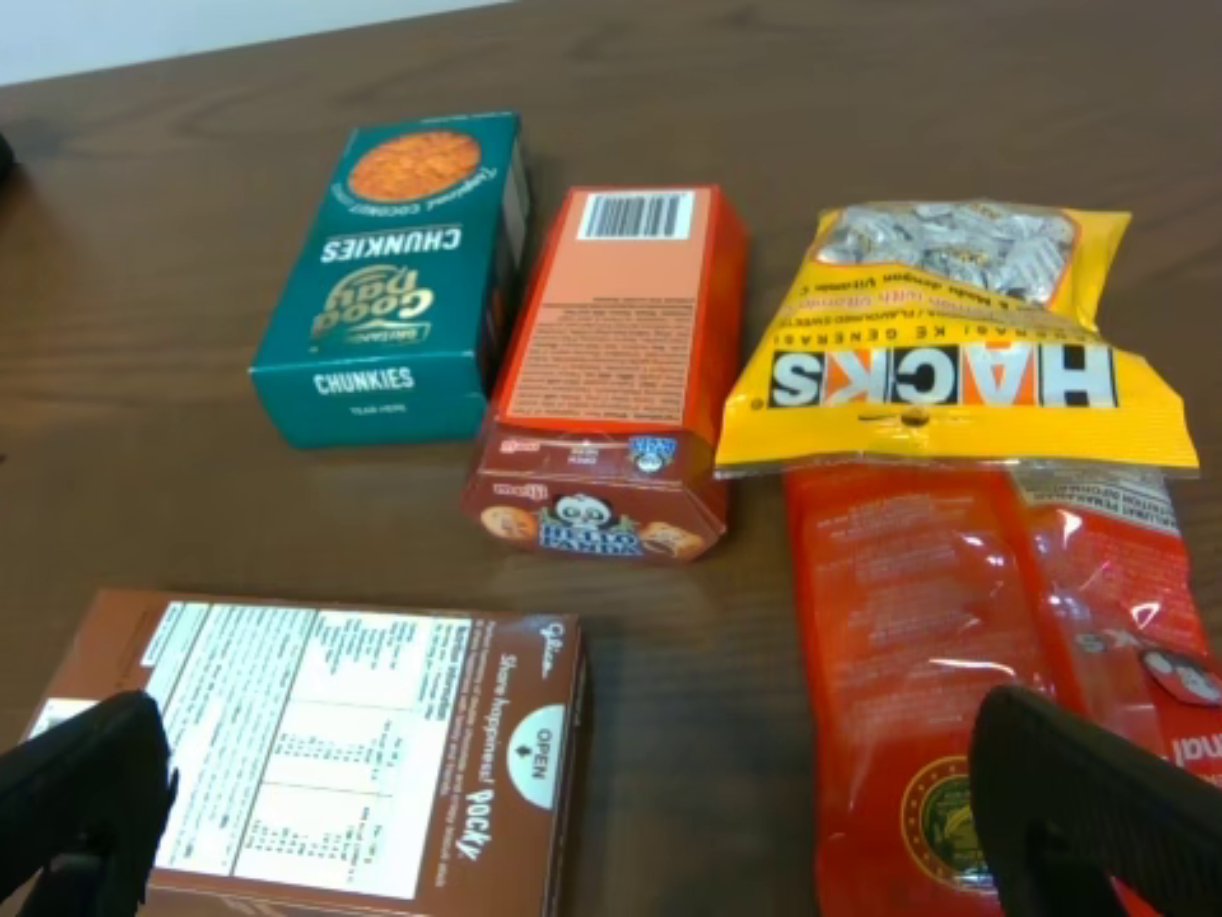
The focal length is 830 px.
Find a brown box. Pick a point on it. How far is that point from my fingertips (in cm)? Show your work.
Where the fingertips would meet: at (553, 758), depth: about 9.5 cm
Brown box: at (594, 482), depth: about 23.2 cm
Ahead = object depth - fingertip depth = 23.2 - 9.5 = 13.7 cm
Right of the fingertips: about 1.1 cm
Down from the fingertips: about -2.7 cm
Total distance = sqrt(ahead^2 + right^2 + down^2) = sqrt(13.7^2 + 1.1^2 + (-2.7)^2) = 14.0 cm
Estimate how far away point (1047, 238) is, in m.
0.278
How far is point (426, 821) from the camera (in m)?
0.194
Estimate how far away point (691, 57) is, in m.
0.457
